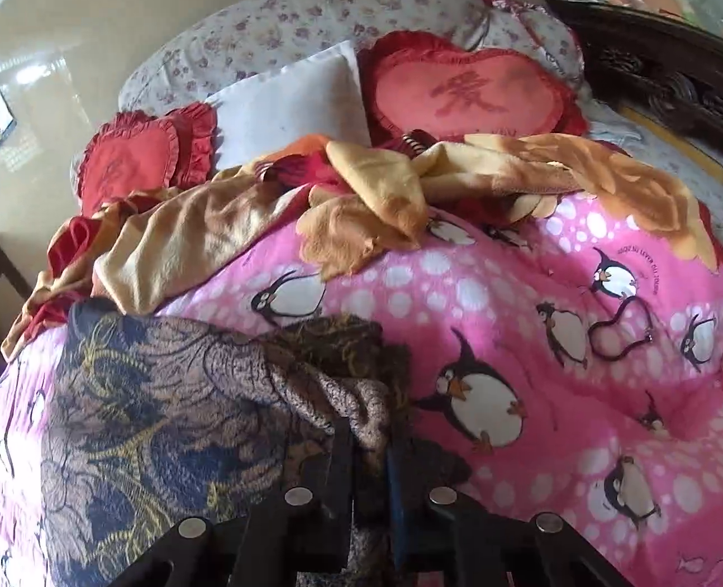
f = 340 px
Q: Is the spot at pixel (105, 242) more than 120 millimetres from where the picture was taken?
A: yes
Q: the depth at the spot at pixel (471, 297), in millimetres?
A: 176 millimetres
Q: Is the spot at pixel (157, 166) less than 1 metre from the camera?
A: yes
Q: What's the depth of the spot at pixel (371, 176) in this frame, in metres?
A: 0.250 metres
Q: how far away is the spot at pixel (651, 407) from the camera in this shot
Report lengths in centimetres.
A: 17.3 centimetres
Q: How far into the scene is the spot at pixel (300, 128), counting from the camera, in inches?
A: 21.1 inches
